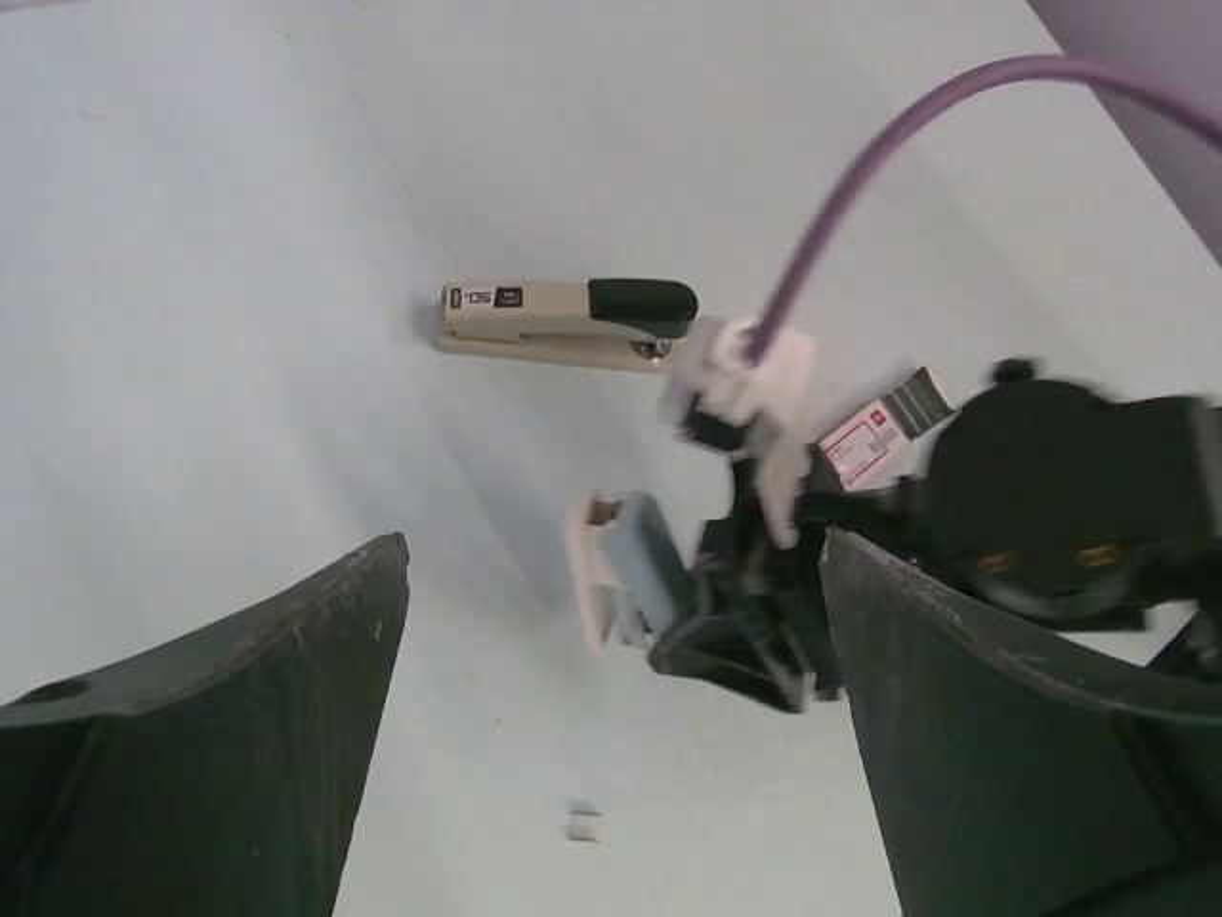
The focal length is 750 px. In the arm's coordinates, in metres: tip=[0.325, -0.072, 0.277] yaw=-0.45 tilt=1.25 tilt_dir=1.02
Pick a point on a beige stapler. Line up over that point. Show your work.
Beige stapler: at (625, 325)
Where the gripper would land: (467, 666)
Gap right in the image ≈ 0.073 m
Gap up in the image ≈ 0.187 m
Image right, in the arm's axes = (cos(yaw), sin(yaw)) = (cos(-0.45), sin(-0.45)) = (0.900, -0.435)
Image up, in the arm's axes = (-sin(yaw), cos(yaw)) = (0.435, 0.900)
Move = gap right × image right + gap up × image up = 0.073 × (0.900, -0.435) + 0.187 × (0.435, 0.900) = (0.147, 0.137) m
Target = tip + move = (0.325, -0.072) + (0.147, 0.137) = (0.472, 0.065) m
Length of the move = √(0.147² + 0.137²) = 0.201 m
Already lined up (within 0.02 m)? 0.201 ≥ 0.02, so no
